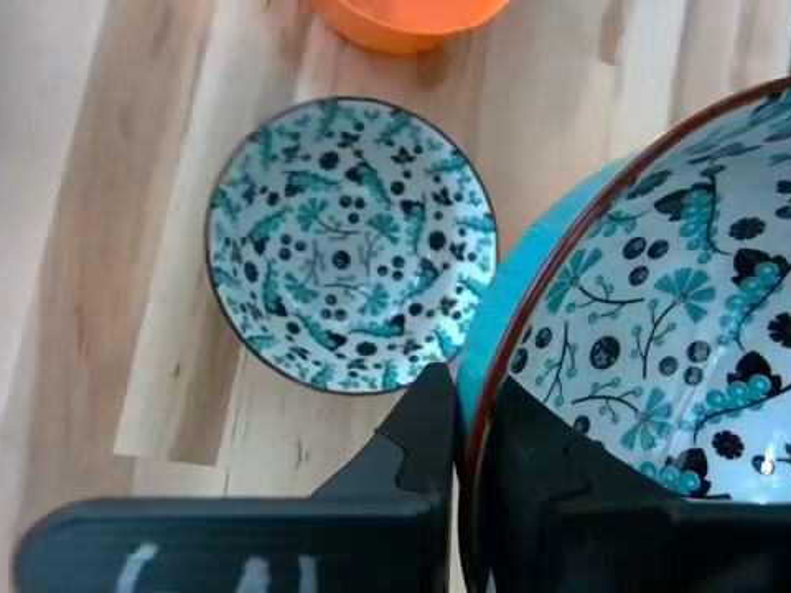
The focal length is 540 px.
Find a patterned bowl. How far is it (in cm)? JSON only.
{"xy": [353, 233], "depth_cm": 26.3}
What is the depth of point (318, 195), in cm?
25.3
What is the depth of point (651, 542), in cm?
4.0
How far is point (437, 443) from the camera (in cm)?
7.0
